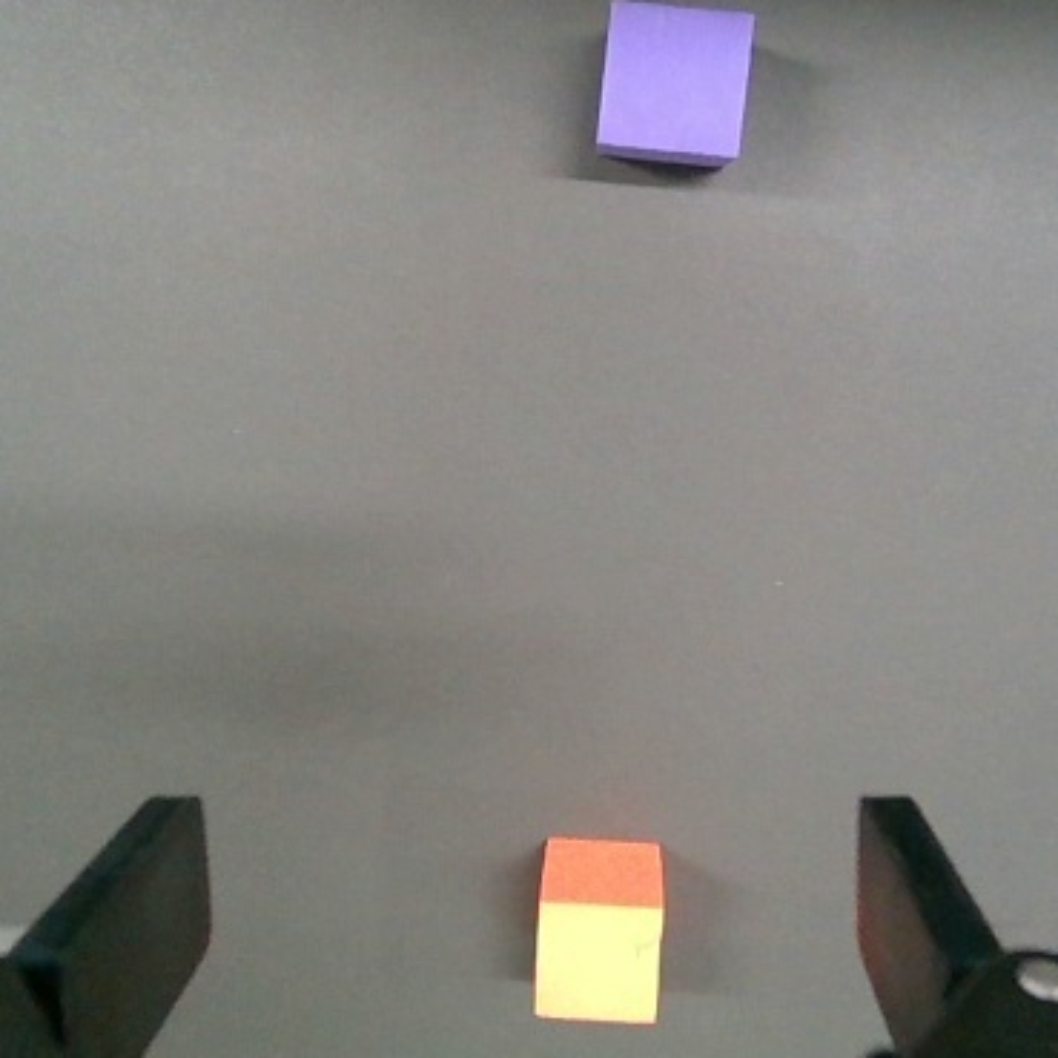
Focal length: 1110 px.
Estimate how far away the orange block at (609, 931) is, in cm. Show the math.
True size ≈ 6.2 cm
Endpoints: (534, 927), (663, 934)
Size in pixels = sqrt((663 - 534)^2 + (934 - 927)^2) = 129 px
Depth = focal length * true size / size in pixels = 1110 * 6.2 / 129 = 53.3 cm
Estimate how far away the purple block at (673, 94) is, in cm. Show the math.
True size ≈ 6.5 cm
Endpoints: (666, 163), (683, 7)
Size in pixels = sqrt((683 - 666)^2 + (163 - 7)^2) = 157 px
Depth = focal length * true size / size in pixels = 1110 * 6.5 / 157 = 46.0 cm
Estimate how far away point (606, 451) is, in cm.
55.5
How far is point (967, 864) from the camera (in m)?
0.58
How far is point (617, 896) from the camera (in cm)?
53.9
